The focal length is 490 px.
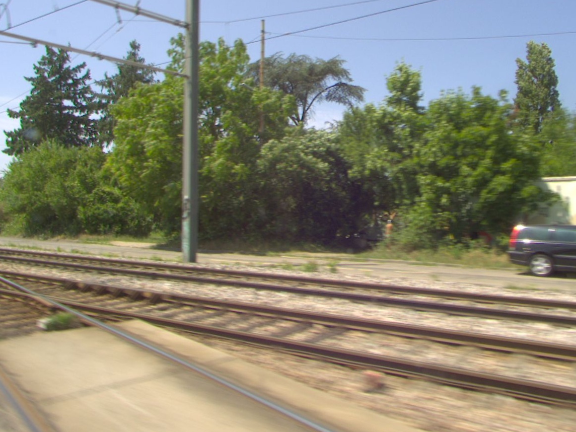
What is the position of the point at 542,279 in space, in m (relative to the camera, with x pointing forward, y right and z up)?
(12.62, 6.87, -1.66)

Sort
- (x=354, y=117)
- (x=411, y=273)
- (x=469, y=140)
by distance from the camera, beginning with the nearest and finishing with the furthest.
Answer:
1. (x=411, y=273)
2. (x=469, y=140)
3. (x=354, y=117)

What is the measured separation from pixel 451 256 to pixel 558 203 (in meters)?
4.64

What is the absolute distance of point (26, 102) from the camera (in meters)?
62.3

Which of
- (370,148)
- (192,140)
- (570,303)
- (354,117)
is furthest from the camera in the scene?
(354,117)

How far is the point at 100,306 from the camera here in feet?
31.0

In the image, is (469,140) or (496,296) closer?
(496,296)

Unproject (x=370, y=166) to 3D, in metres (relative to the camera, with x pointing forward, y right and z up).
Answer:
(21.91, 3.77, 2.15)

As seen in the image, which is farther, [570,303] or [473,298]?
[473,298]

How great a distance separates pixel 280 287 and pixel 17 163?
3576 centimetres

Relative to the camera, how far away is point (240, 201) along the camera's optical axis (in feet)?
75.2

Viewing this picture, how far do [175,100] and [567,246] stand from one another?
18715 mm

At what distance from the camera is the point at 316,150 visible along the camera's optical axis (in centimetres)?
2389

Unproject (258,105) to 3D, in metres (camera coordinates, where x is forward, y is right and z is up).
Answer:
(24.19, -1.42, 5.26)

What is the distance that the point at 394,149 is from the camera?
72.9 feet

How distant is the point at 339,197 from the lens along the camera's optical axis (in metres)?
24.6

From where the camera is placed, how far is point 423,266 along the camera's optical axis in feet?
53.6

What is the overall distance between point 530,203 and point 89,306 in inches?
646

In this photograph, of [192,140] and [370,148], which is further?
[370,148]

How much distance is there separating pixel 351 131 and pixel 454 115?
8113 mm

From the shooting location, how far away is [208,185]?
78.3ft

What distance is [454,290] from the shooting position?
10.4 m

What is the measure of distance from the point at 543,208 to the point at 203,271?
1312 cm
